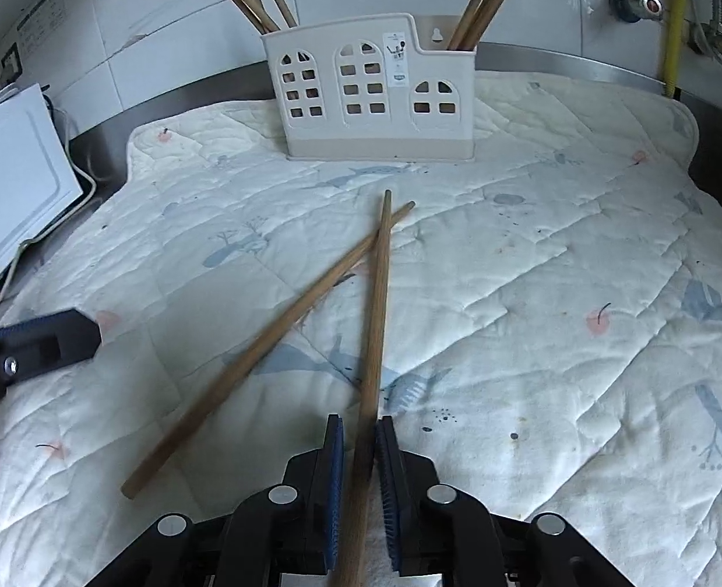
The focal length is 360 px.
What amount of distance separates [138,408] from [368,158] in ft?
0.935

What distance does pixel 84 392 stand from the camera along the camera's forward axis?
15.2cm

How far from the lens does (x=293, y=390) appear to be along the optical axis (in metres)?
0.141

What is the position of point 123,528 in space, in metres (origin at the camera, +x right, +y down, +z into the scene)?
(-0.095, 0.090, 0.095)

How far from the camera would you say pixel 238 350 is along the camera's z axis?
16.3 centimetres

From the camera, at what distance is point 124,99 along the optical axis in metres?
0.431

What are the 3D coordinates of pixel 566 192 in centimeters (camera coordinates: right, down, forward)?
(16.8, -8.8, 25.3)

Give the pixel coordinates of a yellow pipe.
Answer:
[673, 16]

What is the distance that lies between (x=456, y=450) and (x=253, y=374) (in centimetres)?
9.0

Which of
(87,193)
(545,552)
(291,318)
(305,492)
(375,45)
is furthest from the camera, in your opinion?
(87,193)

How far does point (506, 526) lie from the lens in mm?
66

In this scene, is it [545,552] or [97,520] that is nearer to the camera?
[545,552]

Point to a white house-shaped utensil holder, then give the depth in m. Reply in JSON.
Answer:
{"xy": [373, 85], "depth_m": 0.281}

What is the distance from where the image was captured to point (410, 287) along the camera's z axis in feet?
0.591

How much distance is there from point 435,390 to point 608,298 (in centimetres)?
11.2

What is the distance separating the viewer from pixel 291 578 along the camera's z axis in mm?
84

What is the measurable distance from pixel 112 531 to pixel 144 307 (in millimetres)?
141

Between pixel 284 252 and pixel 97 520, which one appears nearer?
pixel 97 520

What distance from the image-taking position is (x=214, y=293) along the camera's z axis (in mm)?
199
